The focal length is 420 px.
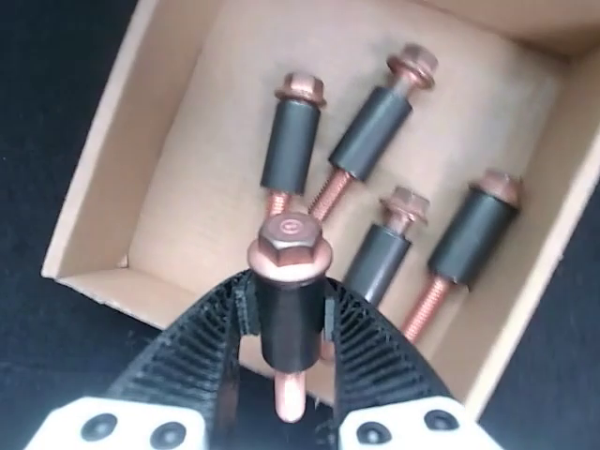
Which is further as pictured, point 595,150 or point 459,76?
point 459,76

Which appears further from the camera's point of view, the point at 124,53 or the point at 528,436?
the point at 528,436

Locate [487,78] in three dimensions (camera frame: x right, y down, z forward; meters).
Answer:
(0.075, -0.055, 0.166)

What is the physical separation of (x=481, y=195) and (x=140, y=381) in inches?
5.00

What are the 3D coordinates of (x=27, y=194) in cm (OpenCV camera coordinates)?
(-12.0, -1.1, 19.1)

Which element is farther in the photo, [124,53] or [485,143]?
[485,143]

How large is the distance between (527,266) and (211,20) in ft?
0.489

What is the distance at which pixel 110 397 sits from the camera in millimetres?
81

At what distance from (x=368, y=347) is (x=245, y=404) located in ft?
0.394

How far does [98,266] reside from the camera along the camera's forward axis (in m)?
0.167

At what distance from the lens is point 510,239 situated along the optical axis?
0.157 meters

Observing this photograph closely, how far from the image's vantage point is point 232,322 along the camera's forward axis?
10.7cm

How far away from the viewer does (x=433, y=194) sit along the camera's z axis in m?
0.170

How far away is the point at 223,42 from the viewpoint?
17.6cm

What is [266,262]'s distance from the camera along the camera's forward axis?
0.348 feet

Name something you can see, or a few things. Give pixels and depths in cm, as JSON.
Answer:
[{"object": "open cardboard box", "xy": [187, 170], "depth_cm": 17.9}]

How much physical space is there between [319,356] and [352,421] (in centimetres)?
5.4

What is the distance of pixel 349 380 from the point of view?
3.51 inches
